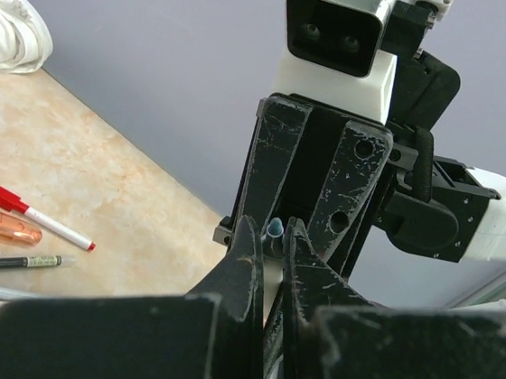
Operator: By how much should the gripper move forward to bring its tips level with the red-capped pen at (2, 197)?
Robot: About 133 mm.
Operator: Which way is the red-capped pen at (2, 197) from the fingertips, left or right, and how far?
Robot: Left: 252 mm.
